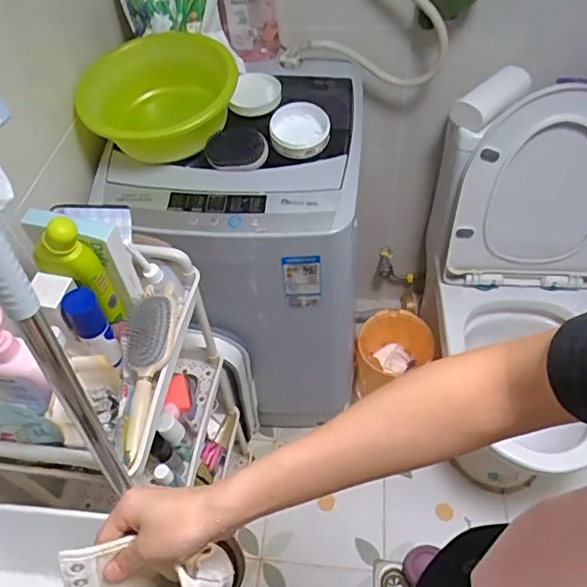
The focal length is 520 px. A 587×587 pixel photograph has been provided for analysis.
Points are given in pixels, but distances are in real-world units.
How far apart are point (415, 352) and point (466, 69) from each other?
734 mm

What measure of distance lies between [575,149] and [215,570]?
96.3 cm

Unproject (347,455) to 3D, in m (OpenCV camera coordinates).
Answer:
(0.038, 0.113, 0.361)

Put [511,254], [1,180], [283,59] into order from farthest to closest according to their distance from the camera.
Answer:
[511,254], [283,59], [1,180]

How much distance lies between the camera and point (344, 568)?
1242 millimetres

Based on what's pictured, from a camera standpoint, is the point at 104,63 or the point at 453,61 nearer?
the point at 104,63

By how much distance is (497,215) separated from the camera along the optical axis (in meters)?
1.107

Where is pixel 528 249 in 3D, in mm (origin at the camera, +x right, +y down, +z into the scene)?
(514, -96, 1137)

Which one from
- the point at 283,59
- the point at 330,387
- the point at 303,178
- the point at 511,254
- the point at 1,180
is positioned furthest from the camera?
the point at 330,387

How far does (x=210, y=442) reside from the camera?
1060mm

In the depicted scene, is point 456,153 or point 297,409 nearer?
point 456,153

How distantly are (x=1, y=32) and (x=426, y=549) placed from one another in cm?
136.4

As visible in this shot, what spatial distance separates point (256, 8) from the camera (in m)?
0.952

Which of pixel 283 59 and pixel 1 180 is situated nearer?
pixel 1 180

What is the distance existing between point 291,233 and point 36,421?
44.7 centimetres

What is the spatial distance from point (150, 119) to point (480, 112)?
0.631 meters

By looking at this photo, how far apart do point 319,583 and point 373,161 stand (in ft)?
3.309

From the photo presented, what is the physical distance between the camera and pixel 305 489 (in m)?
0.370

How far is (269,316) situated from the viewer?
3.321 ft

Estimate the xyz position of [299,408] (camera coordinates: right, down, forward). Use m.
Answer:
(0.015, 0.295, 1.334)

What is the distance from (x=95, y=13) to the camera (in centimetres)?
94.0

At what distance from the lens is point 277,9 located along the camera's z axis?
37.60 inches

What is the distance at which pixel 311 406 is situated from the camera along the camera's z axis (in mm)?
1330
